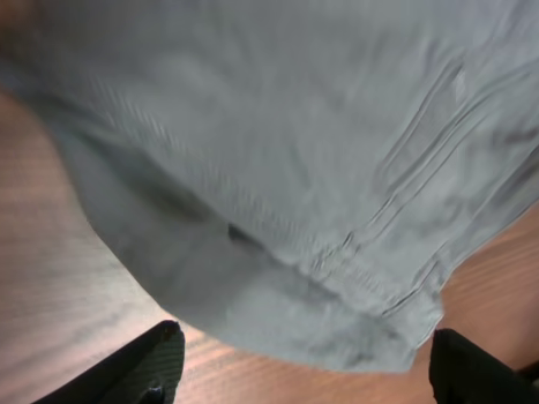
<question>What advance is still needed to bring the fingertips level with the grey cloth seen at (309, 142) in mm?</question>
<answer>About 114 mm</answer>
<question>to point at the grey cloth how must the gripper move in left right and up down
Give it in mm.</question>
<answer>1 mm to the right and 19 mm up</answer>
